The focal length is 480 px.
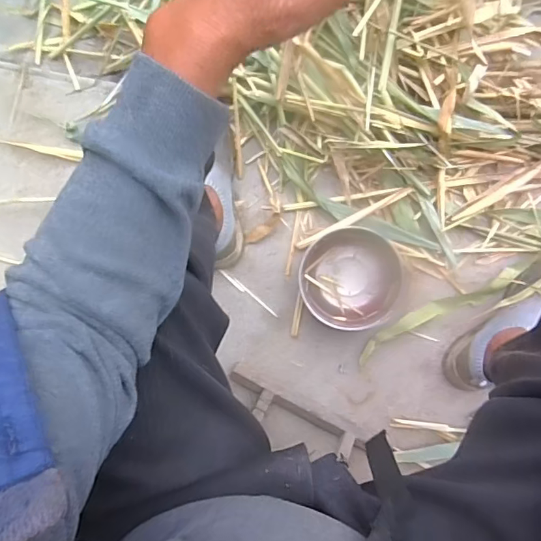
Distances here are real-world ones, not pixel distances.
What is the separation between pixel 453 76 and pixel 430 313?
1.198 ft

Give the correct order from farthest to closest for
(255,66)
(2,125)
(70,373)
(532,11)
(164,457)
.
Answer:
(2,125) → (532,11) → (255,66) → (164,457) → (70,373)

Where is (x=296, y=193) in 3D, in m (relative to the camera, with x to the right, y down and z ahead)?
(0.044, -0.133, 0.826)

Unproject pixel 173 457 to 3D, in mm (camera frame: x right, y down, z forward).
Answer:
(-89, 171, 437)

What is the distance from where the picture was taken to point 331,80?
28.33 inches

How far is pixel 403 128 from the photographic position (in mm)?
748

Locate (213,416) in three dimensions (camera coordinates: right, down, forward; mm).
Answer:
(-53, 135, 446)

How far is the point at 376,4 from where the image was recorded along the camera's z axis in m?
0.651

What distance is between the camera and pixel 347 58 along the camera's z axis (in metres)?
0.727

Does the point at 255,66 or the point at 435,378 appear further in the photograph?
the point at 435,378

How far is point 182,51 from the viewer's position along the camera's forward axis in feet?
0.861

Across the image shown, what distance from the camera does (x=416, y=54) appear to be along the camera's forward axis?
0.724 m

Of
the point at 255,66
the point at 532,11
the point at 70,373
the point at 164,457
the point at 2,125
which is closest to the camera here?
the point at 70,373

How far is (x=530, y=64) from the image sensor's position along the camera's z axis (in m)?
0.739

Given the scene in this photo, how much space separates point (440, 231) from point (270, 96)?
0.343 meters

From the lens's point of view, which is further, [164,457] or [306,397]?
[306,397]

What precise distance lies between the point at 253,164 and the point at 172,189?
22.20 inches

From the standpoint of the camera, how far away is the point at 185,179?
0.296m

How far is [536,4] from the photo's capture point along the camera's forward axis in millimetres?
794

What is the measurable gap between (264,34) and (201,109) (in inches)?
2.09

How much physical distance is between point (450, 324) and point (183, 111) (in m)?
0.653

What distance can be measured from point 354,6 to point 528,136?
0.329 meters
